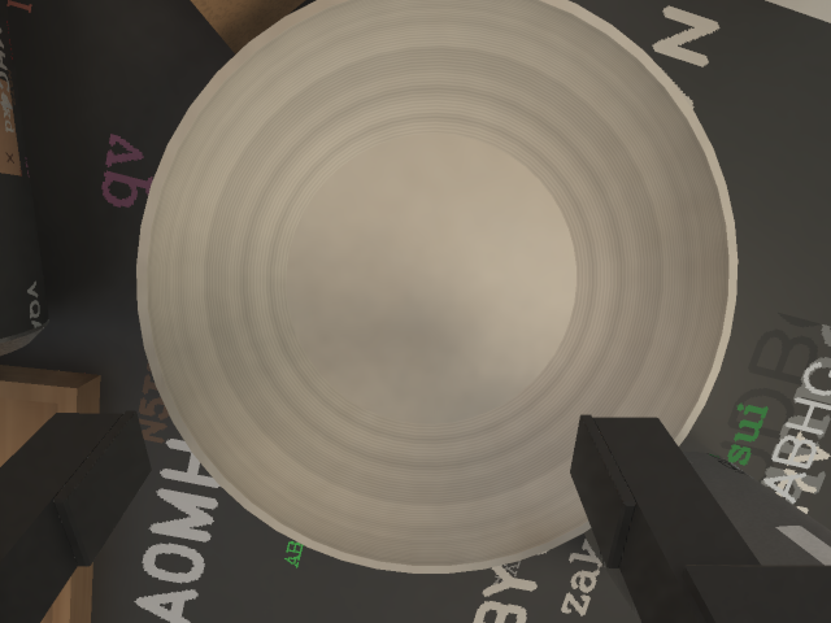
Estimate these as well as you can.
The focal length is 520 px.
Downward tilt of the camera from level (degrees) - 79 deg
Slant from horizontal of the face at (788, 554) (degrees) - 90 deg
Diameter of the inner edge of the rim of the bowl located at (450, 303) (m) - 0.145 meters
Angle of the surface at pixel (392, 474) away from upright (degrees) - 46 deg
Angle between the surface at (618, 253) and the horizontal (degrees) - 40 deg
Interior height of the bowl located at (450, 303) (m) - 0.034 meters
